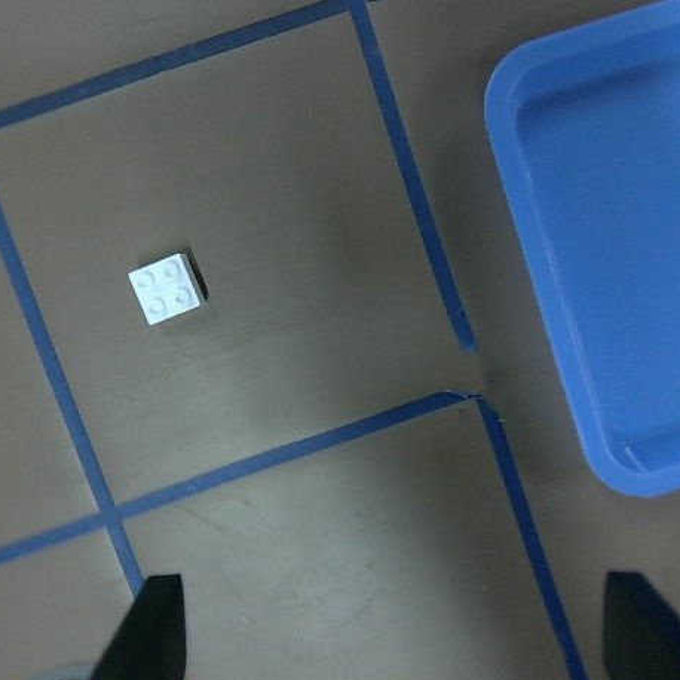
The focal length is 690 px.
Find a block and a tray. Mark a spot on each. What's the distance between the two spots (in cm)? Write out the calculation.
Block: at (168, 291), depth ≈ 39.9 cm
Tray: at (637, 475), depth ≈ 39.0 cm
Difference in the image plane ≈ 28.8 cm
Depth difference = 39.9 - 39.0 = 0.9 cm
Distance = sqrt(difference in the image plane^2 + depth difference^2) = sqrt(28.8^2 + 0.9^2) = 28.8 cm
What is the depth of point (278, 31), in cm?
39.9
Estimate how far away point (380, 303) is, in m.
0.414
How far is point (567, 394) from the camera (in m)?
0.387
